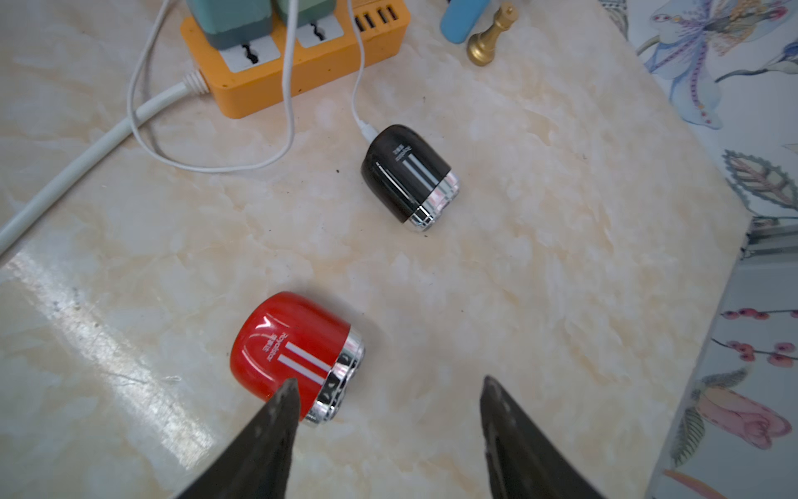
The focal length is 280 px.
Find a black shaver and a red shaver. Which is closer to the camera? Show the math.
Black shaver: pixel (404, 173), depth ≈ 19.5 cm
Red shaver: pixel (294, 349), depth ≈ 15.4 cm
Depths: 15.4 < 19.5
Answer: red shaver
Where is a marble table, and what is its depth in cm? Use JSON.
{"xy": [561, 260], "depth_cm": 26.5}
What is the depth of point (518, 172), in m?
0.268
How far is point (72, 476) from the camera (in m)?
0.144
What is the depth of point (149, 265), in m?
0.169
